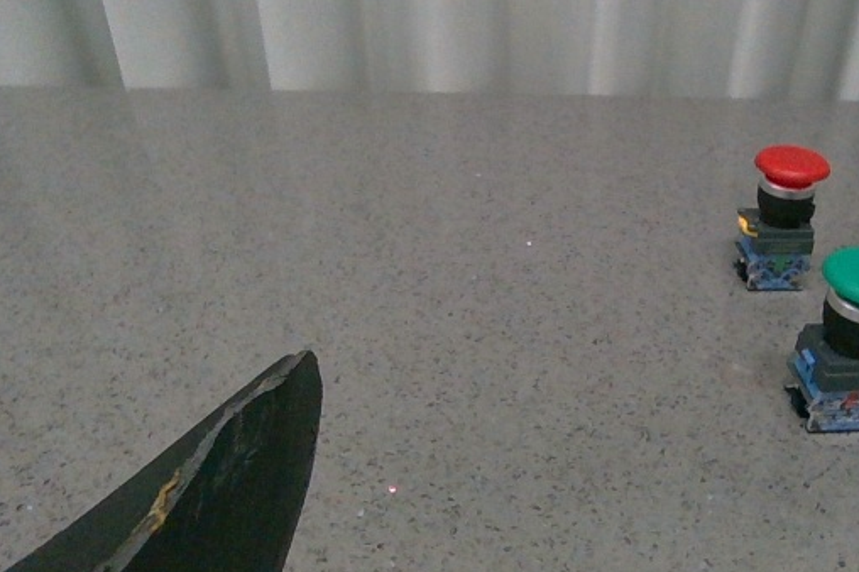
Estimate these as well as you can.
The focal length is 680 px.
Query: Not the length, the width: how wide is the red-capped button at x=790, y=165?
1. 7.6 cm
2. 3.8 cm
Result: 2
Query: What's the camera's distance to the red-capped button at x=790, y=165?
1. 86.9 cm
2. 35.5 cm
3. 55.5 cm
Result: 2
